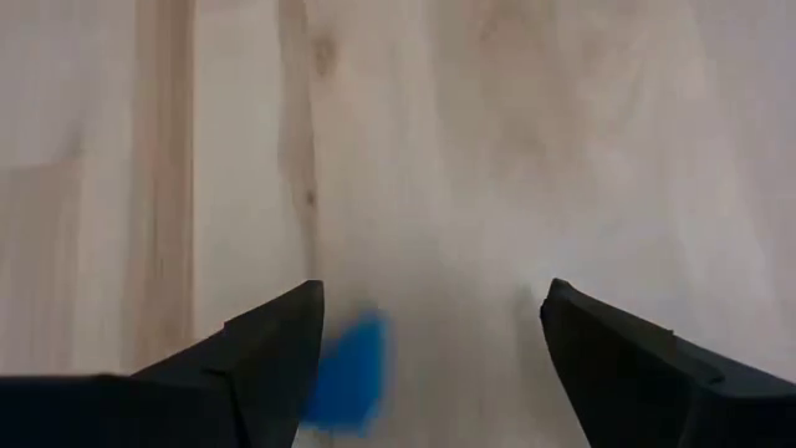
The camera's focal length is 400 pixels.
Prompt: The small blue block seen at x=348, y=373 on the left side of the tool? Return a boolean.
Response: True

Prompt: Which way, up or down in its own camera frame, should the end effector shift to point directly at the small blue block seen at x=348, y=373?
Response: down

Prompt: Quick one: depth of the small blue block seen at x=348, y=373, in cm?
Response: 12.4

